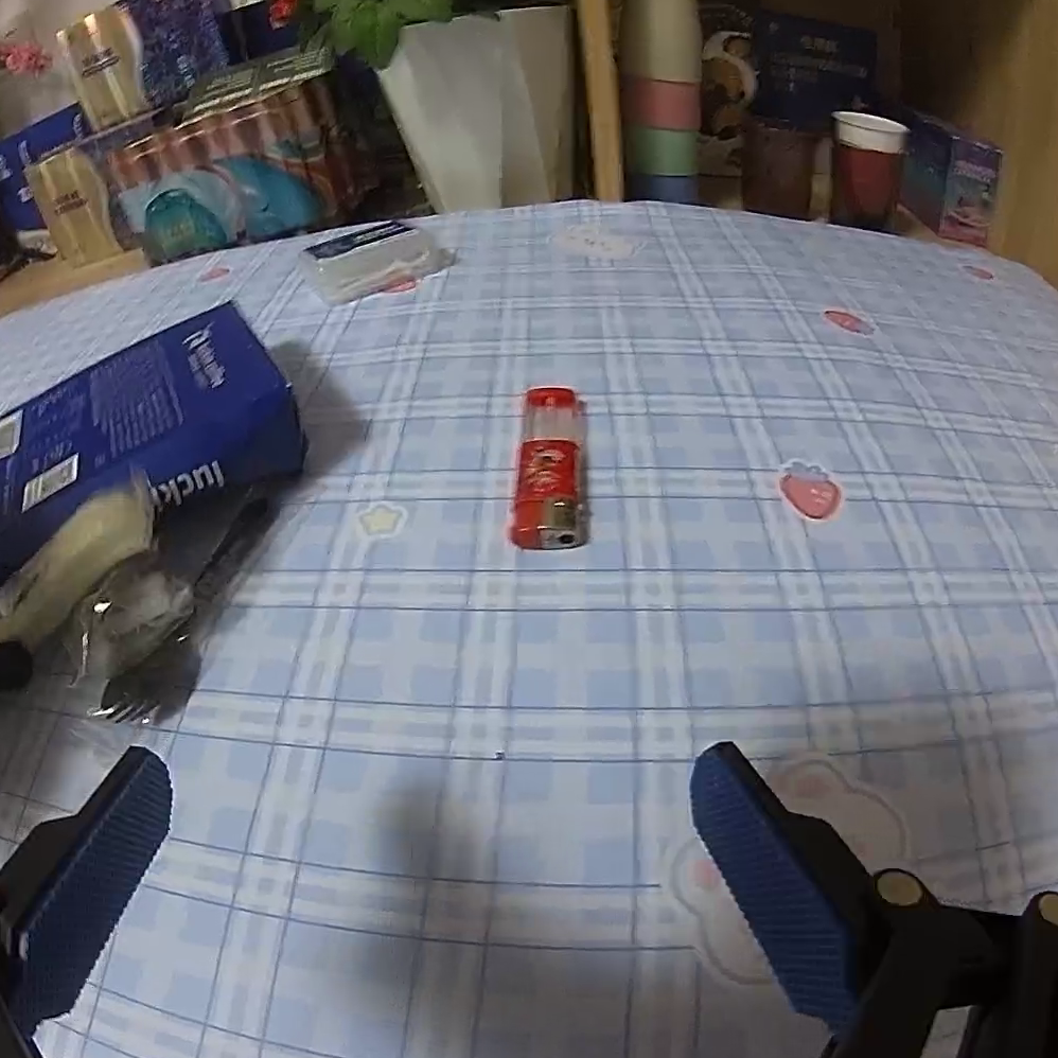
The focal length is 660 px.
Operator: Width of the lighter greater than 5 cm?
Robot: nope
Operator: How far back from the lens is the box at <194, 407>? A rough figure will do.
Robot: The box at <194, 407> sits about 24 cm away.
